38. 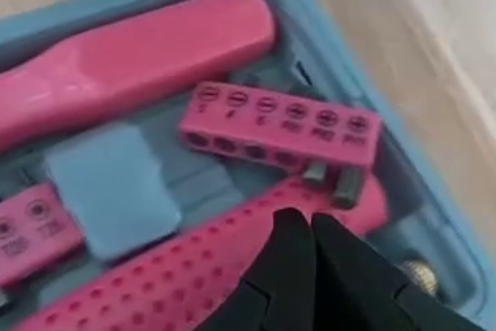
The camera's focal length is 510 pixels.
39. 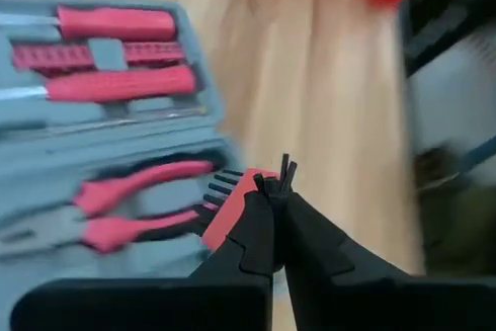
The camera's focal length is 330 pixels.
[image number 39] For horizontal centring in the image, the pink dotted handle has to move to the right.
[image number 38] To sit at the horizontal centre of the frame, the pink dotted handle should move right.
